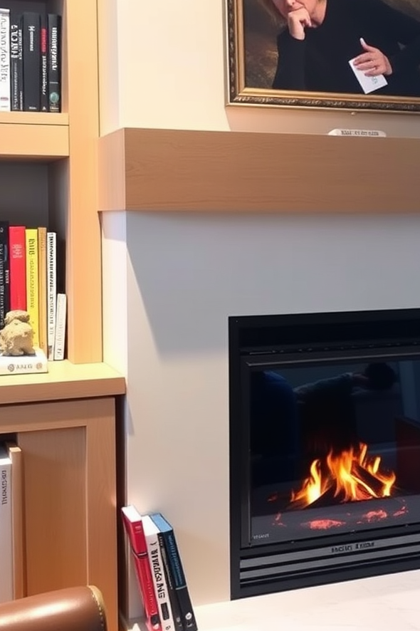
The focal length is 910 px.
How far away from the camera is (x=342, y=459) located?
2.75 metres

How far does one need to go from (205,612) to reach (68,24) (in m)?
1.68

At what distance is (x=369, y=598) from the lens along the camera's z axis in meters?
2.57

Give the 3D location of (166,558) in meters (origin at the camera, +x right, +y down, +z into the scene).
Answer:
(-0.11, 0.63, 2.37)

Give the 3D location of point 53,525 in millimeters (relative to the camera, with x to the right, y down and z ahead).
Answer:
(-411, 552, 2403)

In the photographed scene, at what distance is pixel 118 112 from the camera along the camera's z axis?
7.89 ft

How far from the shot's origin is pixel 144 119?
7.88ft

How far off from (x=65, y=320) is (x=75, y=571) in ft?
2.34

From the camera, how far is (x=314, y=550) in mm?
2678

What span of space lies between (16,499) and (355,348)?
3.43 feet

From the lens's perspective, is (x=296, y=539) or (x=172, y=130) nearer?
(x=172, y=130)

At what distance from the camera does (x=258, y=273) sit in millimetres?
2514

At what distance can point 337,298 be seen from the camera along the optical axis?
2.60m

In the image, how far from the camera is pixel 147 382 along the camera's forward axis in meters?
2.44

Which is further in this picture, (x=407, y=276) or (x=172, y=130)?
(x=407, y=276)

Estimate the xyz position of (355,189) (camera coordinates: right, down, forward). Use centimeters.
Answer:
(40, -34, 246)

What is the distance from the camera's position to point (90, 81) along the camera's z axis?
258 cm

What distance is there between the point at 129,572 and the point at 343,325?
0.92 metres

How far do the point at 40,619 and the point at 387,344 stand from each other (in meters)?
1.58

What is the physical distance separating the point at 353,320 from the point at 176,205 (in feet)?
2.20
